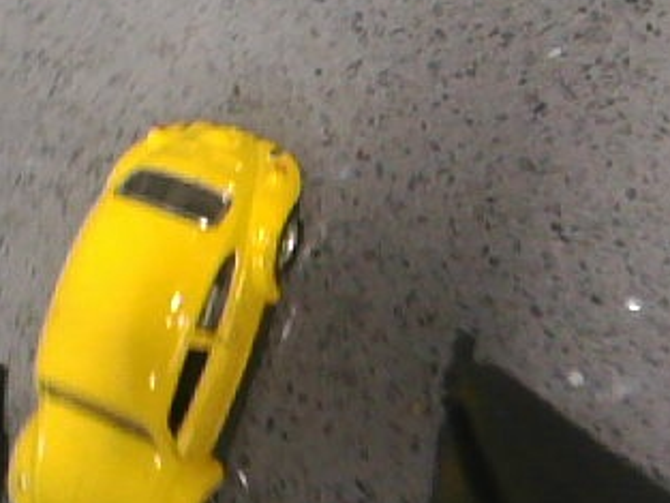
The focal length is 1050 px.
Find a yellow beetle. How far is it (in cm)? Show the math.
Location: (189, 238)
Edge pixels: (50, 311), (242, 372)
Size in the image = sqrt((242 - 50)^2 + (372 - 311)^2) = 201 px
Real size: about 4.7 cm
Depth = focal length * real size / size in the image = 1050 * 4.7 / 201 = 24.6 cm
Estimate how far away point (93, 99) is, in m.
0.288
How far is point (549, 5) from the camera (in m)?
0.246
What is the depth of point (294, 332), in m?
0.258
